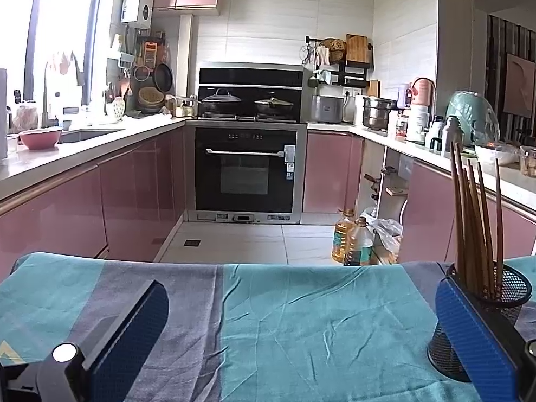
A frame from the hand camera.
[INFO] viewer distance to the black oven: 2.36 m
